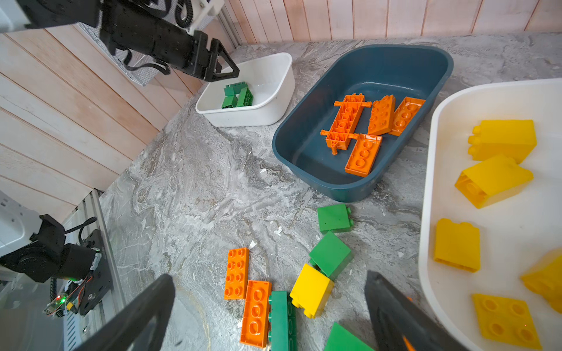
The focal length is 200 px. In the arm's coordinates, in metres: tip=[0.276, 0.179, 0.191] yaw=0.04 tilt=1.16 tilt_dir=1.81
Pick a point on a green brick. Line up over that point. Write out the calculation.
Green brick: pixel (334, 221)
Spot straight below the gripper: (330, 309)
Error right in the image ~ 0.027 m
Error up in the image ~ 0.090 m
Image right, in the arm's axes = (cos(yaw), sin(yaw)) = (cos(0.04), sin(0.04)) = (0.999, 0.040)
Image up, in the arm's axes = (-sin(yaw), cos(yaw)) = (-0.040, 0.999)
Move = error right * image right + error up * image up = 0.027 * (0.999, 0.040) + 0.090 * (-0.040, 0.999) = (0.023, 0.091) m
New position = tip + move = (0.276, 0.179) + (0.023, 0.091) = (0.299, 0.270) m
Length of the move = sqrt(0.023**2 + 0.091**2) = 0.094 m
Lined up to begin with (within 0.02 m)? 0.094 >= 0.02, so no
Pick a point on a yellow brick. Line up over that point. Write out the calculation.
Yellow brick: pixel (313, 287)
Spot straight below the gripper: (330, 309)
Error right in the image ~ -0.009 m
Error up in the image ~ 0.018 m
Image right, in the arm's axes = (cos(yaw), sin(yaw)) = (cos(0.04), sin(0.04)) = (0.999, 0.040)
Image up, in the arm's axes = (-sin(yaw), cos(yaw)) = (-0.040, 0.999)
Move = error right * image right + error up * image up = -0.009 * (0.999, 0.040) + 0.018 * (-0.040, 0.999) = (-0.010, 0.018) m
New position = tip + move = (0.276, 0.179) + (-0.010, 0.018) = (0.266, 0.197) m
Length of the move = sqrt((-0.010)**2 + 0.018**2) = 0.021 m
Lined up to begin with (within 0.02 m)? 0.021 >= 0.02, so no
